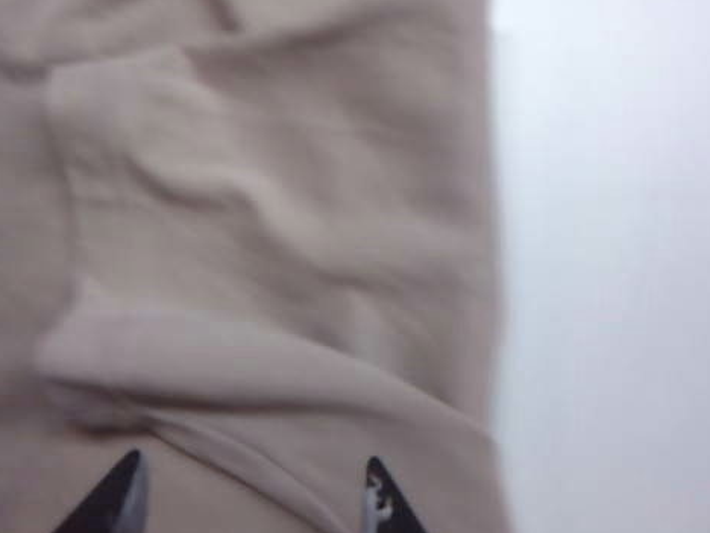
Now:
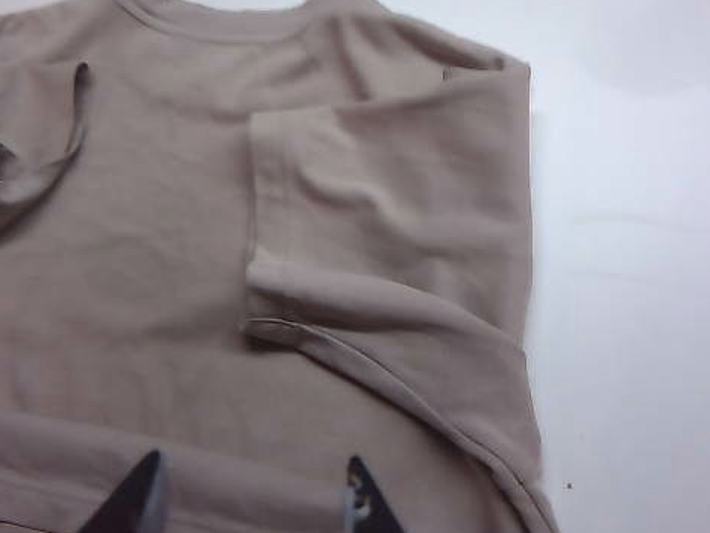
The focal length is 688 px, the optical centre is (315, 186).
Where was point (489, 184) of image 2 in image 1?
[425, 168]
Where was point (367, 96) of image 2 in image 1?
[235, 24]
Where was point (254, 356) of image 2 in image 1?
[93, 444]
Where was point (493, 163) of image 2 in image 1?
[431, 132]
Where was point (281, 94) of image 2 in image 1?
[104, 29]
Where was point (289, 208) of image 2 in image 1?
[127, 213]
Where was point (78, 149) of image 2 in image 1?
out of view
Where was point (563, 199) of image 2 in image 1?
[544, 176]
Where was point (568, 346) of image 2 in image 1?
[561, 415]
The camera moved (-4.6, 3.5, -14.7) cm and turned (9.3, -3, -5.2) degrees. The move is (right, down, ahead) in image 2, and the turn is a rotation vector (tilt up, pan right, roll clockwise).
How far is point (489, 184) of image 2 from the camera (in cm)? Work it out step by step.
Match in image 1: (425, 168)
Lens distortion: small
With the camera's turn undone = (425, 168) rotated by (-9.3, 3, 5.2) degrees = (460, 292)
Shift in y = 292 - 184 = 108 px
Pixels from centre = 292 - 186 = 106 px
Depth = (focal length * move down - pixels from centre * move ahead) / shift = (688 * 3.5 - 106 * (-14.7)) / 108 = (2408 - (-1558.2)) / 108 = 3966.2 / 108 = 36.7 cm
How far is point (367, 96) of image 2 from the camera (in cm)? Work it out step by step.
Match in image 1: (235, 24)
Lens distortion: small
With the camera's turn undone = (235, 24) rotated by (-9.3, 3, 5.2) degrees = (282, 134)
Shift in x = 282 - 367 = -85 px
Pixels from centre = 282 - 315 = -33 px
Depth = (focal length * move right - pixels from centre * move ahead) / shift = (688 * (-4.6) - (-33) * (-14.7)) / (-85) = (-3164.8 - 485.1) / (-85) = -3649.9 / (-85) = 42.9 cm
